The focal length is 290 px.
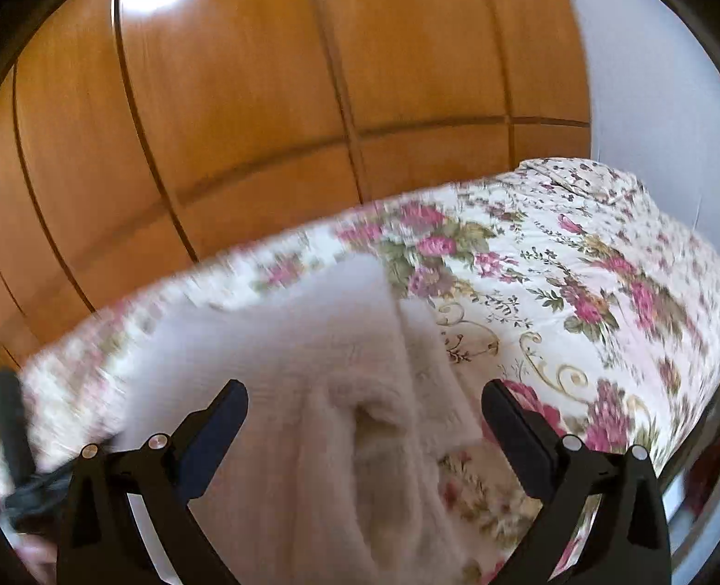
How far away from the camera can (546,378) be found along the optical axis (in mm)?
182

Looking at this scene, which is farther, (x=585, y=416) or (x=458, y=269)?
(x=458, y=269)

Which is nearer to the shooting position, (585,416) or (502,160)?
(585,416)

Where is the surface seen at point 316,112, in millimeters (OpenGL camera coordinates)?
(-82, 334, -448)

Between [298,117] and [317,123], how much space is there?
1.48 inches

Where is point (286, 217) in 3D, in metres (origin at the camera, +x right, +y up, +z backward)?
(-0.150, 0.153, -0.555)

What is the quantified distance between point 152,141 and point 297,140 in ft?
0.974

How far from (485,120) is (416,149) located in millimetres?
192

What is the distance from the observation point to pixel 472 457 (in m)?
0.153

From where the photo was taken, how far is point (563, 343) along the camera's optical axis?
0.203 m

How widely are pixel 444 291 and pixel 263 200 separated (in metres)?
0.405

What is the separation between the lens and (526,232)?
363 millimetres

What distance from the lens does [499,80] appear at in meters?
0.456

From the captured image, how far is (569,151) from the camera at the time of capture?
591 millimetres

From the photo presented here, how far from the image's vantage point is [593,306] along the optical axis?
223 millimetres

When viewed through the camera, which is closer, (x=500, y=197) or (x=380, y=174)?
(x=500, y=197)

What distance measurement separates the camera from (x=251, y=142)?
17.74 inches

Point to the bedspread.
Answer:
(594,280)
